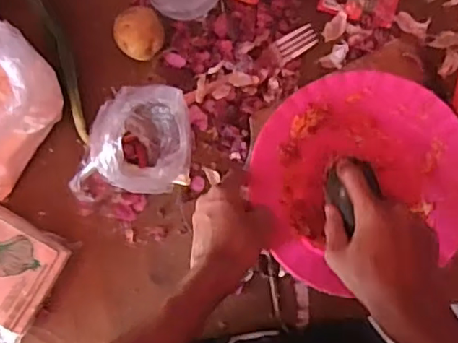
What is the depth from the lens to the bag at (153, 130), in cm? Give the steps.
Opposite edges: (180, 90), (79, 198)
Physical size parallel to the image plane ≈ 14.5 cm
Size in the image = √((180 - 79)² + (198 - 90)²) = 148 px
Focal length ≈ 580 px
Distance from the camera = focal length × physical size / size in the image = 580 × 14.5 / 148 = 56.8 cm
